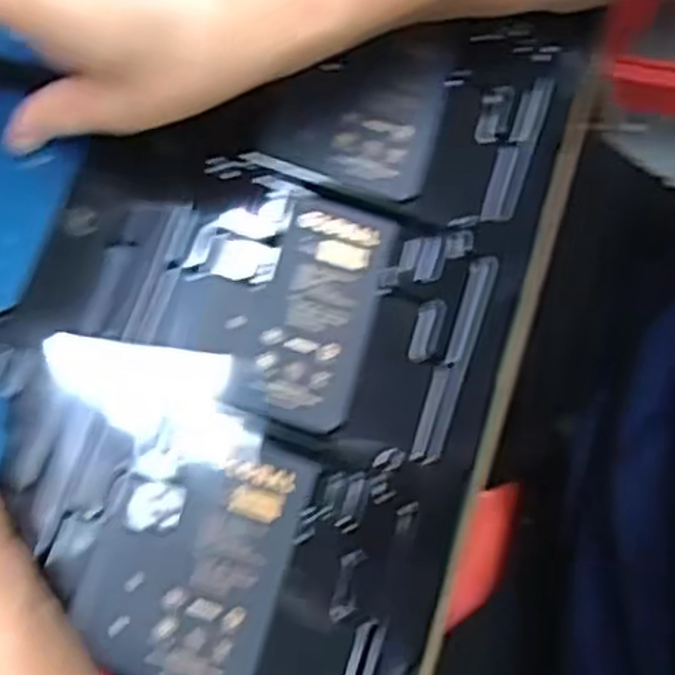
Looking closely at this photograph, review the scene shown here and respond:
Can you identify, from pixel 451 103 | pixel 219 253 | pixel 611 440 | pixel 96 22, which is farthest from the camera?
pixel 611 440

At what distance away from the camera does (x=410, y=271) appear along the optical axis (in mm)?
370

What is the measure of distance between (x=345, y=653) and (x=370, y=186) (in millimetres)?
176

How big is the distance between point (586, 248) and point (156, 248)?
1.024ft

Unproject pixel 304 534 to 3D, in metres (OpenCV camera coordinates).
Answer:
(-0.013, 0.071, 0.338)

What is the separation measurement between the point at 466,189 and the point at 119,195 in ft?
0.464

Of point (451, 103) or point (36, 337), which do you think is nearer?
point (36, 337)

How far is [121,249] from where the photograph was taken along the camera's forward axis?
1.145 feet

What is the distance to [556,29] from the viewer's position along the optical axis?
39.1 cm

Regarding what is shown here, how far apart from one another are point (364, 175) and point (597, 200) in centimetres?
28.8

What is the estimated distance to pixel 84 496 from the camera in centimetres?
32.8

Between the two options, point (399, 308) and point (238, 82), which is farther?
point (399, 308)

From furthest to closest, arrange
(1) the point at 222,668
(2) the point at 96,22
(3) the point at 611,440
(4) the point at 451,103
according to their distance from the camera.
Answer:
(3) the point at 611,440 > (4) the point at 451,103 > (1) the point at 222,668 > (2) the point at 96,22

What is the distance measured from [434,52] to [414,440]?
16.3 cm

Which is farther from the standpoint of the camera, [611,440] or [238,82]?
[611,440]

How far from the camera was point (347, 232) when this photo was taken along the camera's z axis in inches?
14.34

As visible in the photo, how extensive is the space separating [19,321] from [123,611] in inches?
4.43

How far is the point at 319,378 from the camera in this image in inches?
13.69

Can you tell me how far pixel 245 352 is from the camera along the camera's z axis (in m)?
0.348

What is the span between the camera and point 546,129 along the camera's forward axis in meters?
0.378

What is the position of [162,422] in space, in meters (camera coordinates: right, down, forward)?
(-0.065, 0.031, 0.334)

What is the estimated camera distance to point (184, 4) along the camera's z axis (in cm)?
28.7

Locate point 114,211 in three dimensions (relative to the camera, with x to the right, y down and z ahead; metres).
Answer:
(-0.088, -0.050, 0.350)
